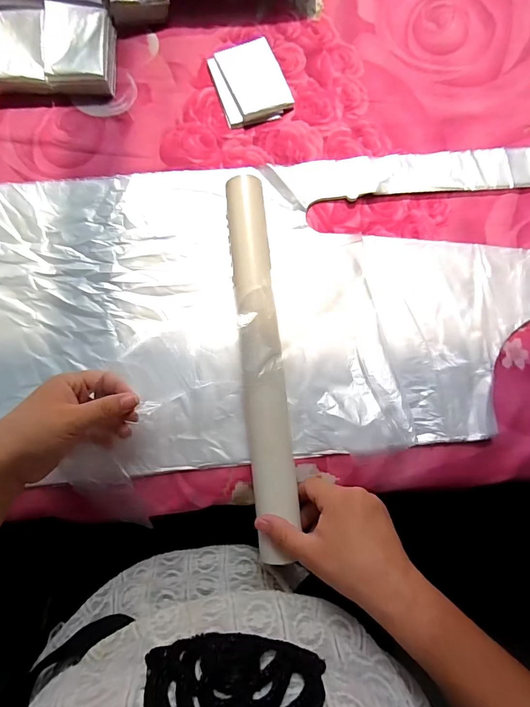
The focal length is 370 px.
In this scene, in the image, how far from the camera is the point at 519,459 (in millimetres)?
365

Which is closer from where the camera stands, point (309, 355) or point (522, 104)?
point (309, 355)

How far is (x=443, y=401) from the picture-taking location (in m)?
0.370

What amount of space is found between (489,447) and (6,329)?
490 millimetres

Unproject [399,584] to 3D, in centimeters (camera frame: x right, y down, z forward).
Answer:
(9.5, 16.3, 26.3)

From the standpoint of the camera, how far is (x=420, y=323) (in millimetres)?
384

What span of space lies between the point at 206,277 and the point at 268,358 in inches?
4.65

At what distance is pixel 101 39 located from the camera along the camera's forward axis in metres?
0.397

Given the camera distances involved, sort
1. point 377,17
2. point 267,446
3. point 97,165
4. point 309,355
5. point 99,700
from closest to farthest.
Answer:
point 99,700 → point 267,446 → point 309,355 → point 97,165 → point 377,17

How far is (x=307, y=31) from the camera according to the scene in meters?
0.435

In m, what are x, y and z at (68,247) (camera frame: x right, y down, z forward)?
(-0.202, -0.109, 0.382)

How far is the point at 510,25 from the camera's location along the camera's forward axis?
439 mm

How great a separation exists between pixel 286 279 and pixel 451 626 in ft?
1.007

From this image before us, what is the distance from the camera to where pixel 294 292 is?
0.370 meters

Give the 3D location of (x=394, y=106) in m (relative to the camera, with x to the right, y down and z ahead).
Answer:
(0.147, -0.281, 0.424)

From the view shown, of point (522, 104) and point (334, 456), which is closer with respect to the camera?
point (334, 456)

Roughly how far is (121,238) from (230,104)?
0.625 ft

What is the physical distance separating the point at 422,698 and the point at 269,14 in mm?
692

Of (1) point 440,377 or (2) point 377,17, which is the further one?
(2) point 377,17

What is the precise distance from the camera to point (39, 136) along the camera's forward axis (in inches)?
15.80

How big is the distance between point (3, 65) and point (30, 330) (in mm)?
276

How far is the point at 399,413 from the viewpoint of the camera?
1.103 ft

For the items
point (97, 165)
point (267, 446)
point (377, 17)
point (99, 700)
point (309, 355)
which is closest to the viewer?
point (99, 700)
